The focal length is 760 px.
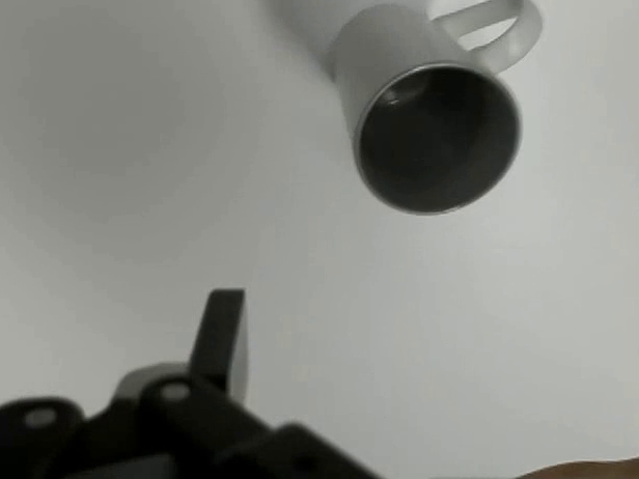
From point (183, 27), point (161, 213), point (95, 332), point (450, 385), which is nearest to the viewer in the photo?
point (183, 27)

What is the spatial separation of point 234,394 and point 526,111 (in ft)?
1.420

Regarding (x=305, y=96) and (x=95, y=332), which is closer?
(x=305, y=96)

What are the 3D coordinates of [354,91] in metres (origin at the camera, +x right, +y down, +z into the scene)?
(0.018, -0.078, 0.400)

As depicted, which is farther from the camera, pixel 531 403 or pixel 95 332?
pixel 531 403

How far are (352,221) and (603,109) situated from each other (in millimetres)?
191

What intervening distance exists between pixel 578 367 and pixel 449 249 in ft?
0.614

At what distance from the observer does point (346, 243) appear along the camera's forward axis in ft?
1.842

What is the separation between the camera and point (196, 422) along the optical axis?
10.8 cm

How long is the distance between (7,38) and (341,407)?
0.393 m

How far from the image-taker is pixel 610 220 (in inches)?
22.93

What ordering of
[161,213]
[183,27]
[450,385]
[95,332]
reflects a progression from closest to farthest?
[183,27], [161,213], [95,332], [450,385]

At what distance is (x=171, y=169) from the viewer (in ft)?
1.664

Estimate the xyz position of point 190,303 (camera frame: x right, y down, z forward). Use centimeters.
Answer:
(-9.7, 4.8, 57.1)

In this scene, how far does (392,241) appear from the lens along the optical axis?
22.26 inches

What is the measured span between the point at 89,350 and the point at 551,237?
36.4 centimetres

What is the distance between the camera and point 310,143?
1.676ft

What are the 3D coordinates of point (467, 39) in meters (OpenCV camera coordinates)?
(0.093, -0.126, 0.480)

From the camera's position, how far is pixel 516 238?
579 millimetres

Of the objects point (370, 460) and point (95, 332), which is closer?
point (95, 332)

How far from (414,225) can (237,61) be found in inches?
7.09

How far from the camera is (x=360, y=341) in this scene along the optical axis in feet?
2.025

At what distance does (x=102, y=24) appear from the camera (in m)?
0.450
